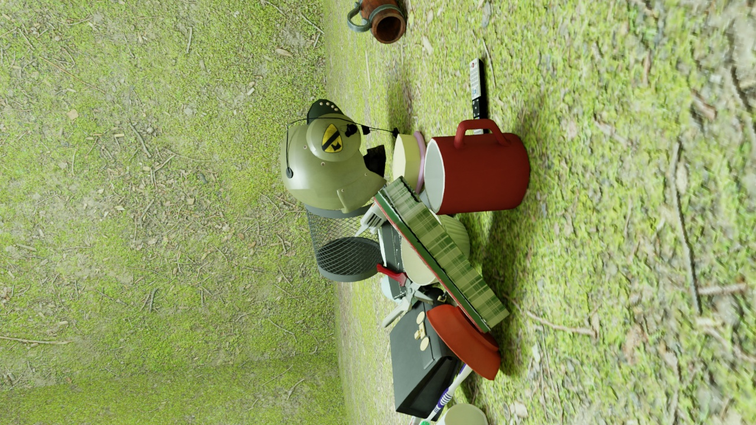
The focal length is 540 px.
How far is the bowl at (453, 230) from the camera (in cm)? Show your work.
Endpoints: (404, 271), (467, 231)
Physical size ≈ 11.2 cm
Apparent size = √((467 − 404)² + (271 − 231)²) = 75 px
Distance from the camera = focal length × physical size / apparent size = 540 × 11.2 / 75 = 80.6 cm
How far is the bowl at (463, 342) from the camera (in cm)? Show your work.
Endpoints: (429, 310), (498, 370)
Physical size ≈ 12.1 cm
Apparent size = √((498 − 429)² + (370 − 310)²) = 91 px
Distance from the camera = focal length × physical size / apparent size = 540 × 12.1 / 91 = 71.8 cm
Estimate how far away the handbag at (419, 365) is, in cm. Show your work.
Endpoints: (426, 287), (437, 402)
Physical size ≈ 18.9 cm
Apparent size = √((437 − 426)² + (402 − 287)²) = 116 px
Distance from the camera = focal length × physical size / apparent size = 540 × 18.9 / 116 = 88.0 cm
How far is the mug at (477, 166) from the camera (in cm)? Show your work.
Endpoints: (424, 166), (530, 166)
Physical size ≈ 11.9 cm
Apparent size = 530 − 424 = 106 px
Distance from the camera = focal length × physical size / apparent size = 540 × 11.9 / 106 = 60.6 cm
